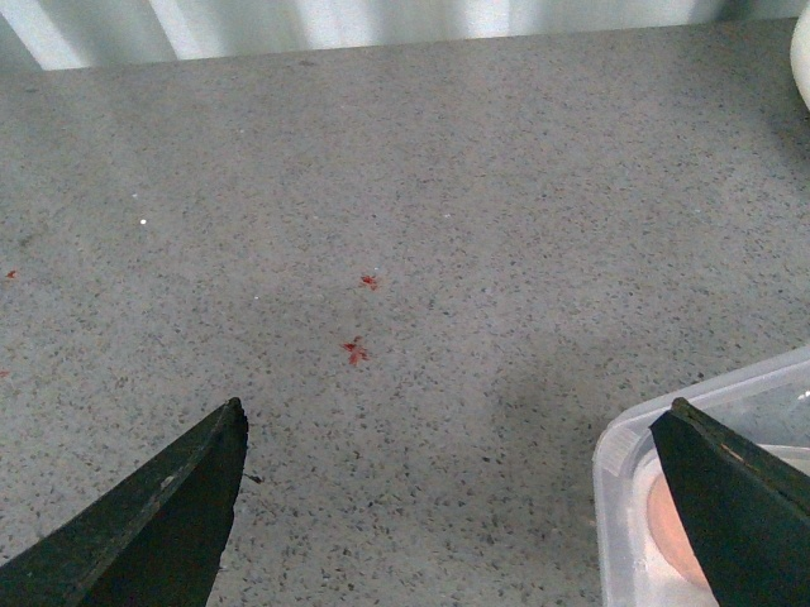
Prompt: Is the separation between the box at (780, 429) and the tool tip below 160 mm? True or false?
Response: False

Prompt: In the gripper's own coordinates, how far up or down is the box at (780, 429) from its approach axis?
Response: Down by 86 mm

